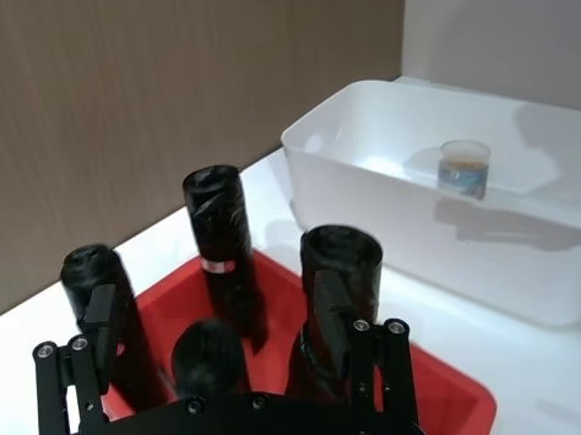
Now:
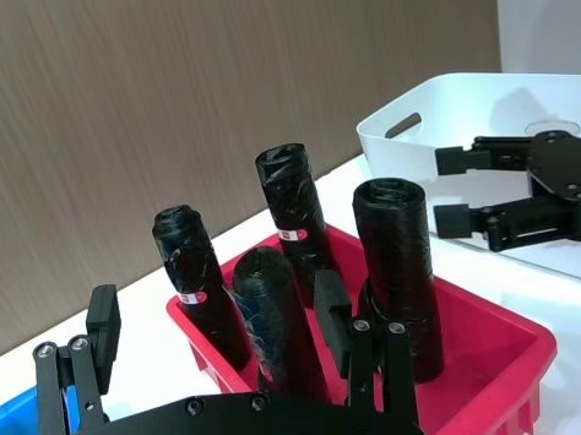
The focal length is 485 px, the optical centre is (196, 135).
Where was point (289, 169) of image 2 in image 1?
[221, 199]
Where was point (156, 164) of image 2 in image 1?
[56, 167]
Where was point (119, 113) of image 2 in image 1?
[14, 108]
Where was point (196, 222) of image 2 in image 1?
[116, 267]
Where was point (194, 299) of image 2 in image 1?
hidden
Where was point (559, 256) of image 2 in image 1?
[473, 285]
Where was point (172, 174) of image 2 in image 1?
[75, 178]
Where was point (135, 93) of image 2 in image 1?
[35, 85]
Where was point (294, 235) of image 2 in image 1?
[221, 267]
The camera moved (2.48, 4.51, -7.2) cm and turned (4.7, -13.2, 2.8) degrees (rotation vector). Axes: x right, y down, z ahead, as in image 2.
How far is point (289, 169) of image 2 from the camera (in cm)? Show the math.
Same point in image 1: (221, 199)
Lens distortion: small
Corrected for the turn = (221, 199) rotated by (-4.7, 13.2, -2.8) degrees = (342, 239)
Parallax in y = 239 − 169 = 70 px
Pixels from centre = 239 − 135 = 104 px
Depth = (focal length × move down − pixels from centre × move ahead) / parallax = (485 × 4.51 − 104 × (-7.2)) / 70 = (2187.35 − (-748.8)) / 70 = 2936.15 / 70 = 41.9 cm
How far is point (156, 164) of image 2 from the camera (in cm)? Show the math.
Same point in image 1: (56, 167)
Lens distortion: small
Corrected for the turn = (56, 167) rotated by (-4.7, 13.2, -2.8) degrees = (173, 209)
Parallax in y = 209 − 164 = 45 px
Pixels from centre = 209 − 135 = 74 px
Depth = (focal length × move down − pixels from centre × move ahead) / parallax = (485 × 4.51 − 74 × (-7.2)) / 45 = (2187.35 − (-532.8)) / 45 = 2720.15 / 45 = 60.4 cm
